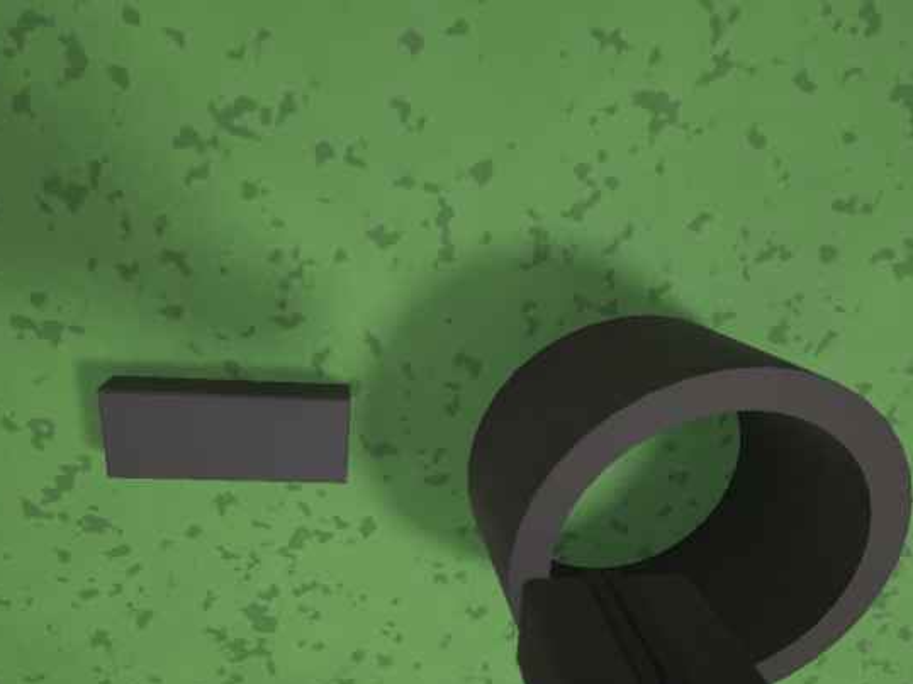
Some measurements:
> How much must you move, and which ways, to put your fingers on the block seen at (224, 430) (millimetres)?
Left by 76 millimeters; up by 5 millimeters; forward by 65 millimeters
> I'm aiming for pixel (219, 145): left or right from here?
Left
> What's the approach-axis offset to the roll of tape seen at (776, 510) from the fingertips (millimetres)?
63 millimeters
